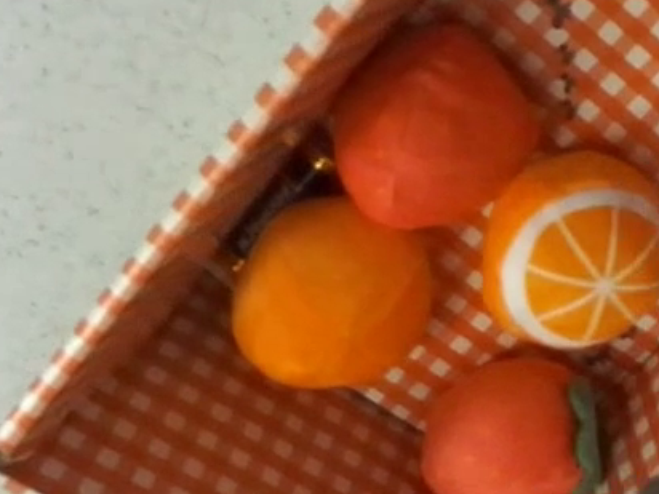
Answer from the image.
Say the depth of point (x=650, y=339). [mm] 366
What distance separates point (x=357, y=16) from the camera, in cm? 24.6
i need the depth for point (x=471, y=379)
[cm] 35.7
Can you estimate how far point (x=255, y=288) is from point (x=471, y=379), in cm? 7.3
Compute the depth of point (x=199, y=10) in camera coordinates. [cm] 35.2
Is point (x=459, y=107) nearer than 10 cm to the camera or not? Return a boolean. False
